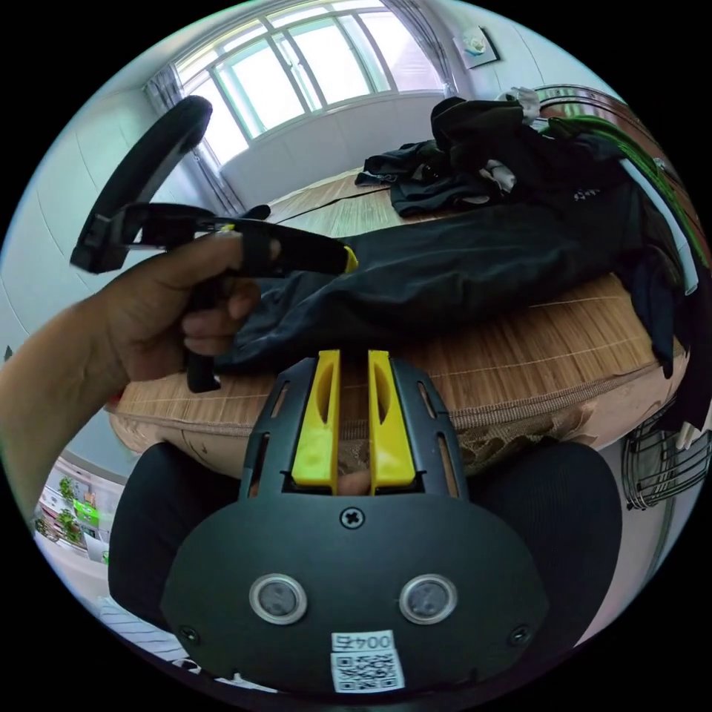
Figure out whether the spot at <218, 425> or the spot at <531, 299> is nearer the camera.
=> spot at <531, 299>
Please verify whether the lens is less than 40 cm from the spot at <504, 489>. Answer yes or no.
=> yes
If I'm looking through this camera, how far away is the spot at <496, 362>, in centimetres?
=> 20.2
need distance the spot at <504, 489> to the spot at <447, 205>
(in centimetres)
=> 62.8
Which is the more distant of the spot at <447, 205> and the spot at <540, 331>?
=> spot at <447, 205>
Using depth, how far is the spot at <447, 199> from the spot at <496, 362>, in centimetres?
=> 49.3
